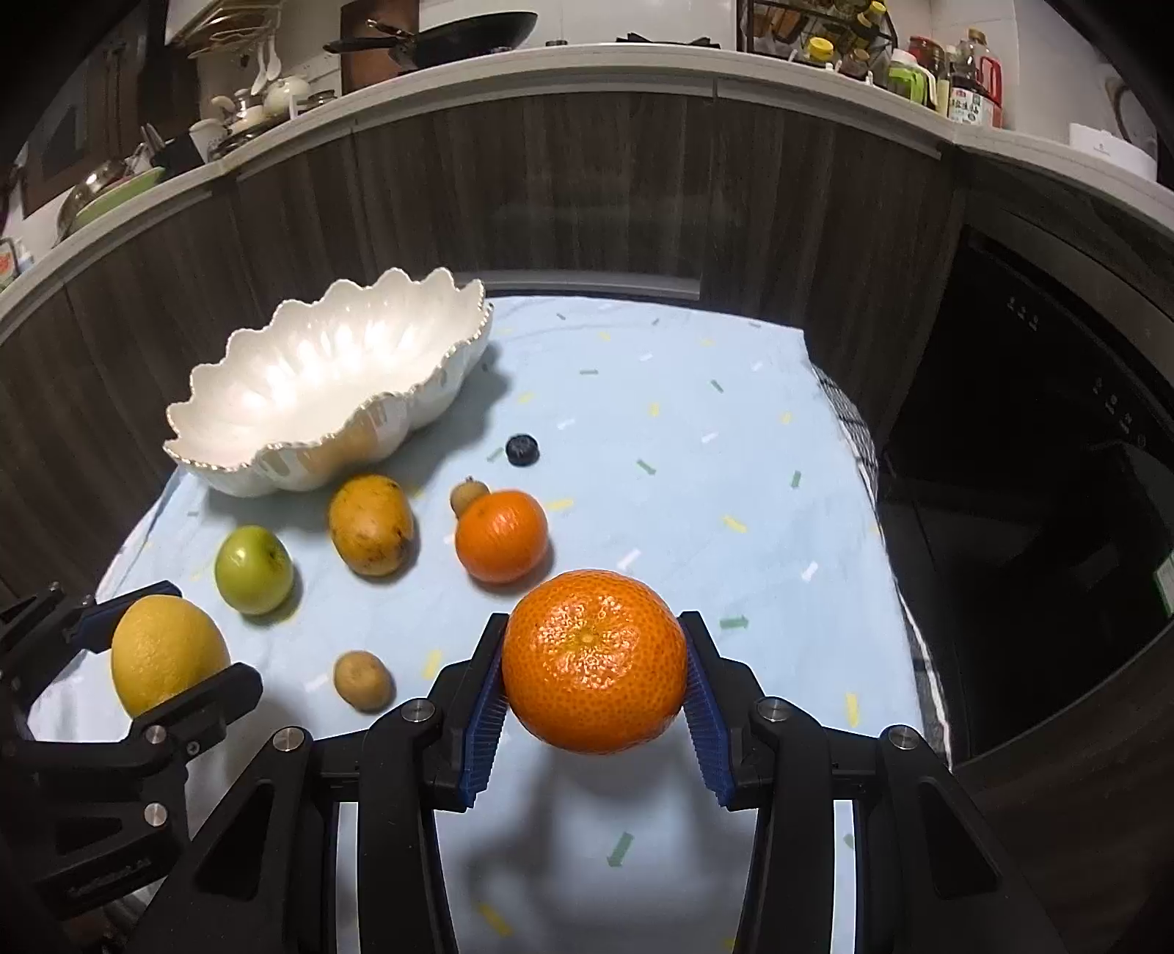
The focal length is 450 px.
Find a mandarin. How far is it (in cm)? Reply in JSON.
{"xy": [593, 661], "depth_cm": 8.8}
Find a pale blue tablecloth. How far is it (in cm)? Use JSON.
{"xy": [696, 440], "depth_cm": 29.3}
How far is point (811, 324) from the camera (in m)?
0.650
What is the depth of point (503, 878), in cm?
12.6
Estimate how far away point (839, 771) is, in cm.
6.1
